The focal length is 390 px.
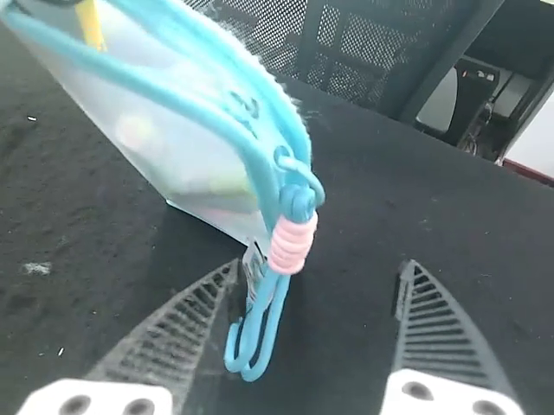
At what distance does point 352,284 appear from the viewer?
0.280 m

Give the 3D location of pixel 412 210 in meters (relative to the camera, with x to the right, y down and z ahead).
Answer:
(0.119, 0.005, 0.333)

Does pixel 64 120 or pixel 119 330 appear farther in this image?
pixel 64 120

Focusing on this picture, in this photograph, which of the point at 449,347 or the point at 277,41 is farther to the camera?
the point at 277,41

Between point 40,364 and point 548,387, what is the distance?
307mm

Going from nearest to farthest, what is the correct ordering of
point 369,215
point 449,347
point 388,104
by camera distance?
point 449,347
point 369,215
point 388,104

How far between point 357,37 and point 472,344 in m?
0.448

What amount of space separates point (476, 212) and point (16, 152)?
0.392 meters

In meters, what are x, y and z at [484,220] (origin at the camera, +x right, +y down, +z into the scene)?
(0.180, 0.013, 0.333)

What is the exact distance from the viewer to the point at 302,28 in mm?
502

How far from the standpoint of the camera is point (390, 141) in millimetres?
392

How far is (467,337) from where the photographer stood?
9.3 cm

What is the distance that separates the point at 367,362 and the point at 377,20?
0.370 m

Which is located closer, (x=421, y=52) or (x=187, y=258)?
(x=187, y=258)

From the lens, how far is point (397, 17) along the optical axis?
428 millimetres

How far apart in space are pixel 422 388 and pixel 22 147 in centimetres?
36.0

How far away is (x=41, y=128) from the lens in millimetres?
350

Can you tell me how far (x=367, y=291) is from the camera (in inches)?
10.94

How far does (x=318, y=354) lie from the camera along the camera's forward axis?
0.245 metres

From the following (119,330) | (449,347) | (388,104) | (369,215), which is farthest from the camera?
(388,104)

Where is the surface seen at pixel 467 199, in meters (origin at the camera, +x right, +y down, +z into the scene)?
(0.172, -0.005, 0.348)

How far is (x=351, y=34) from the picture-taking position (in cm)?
47.1
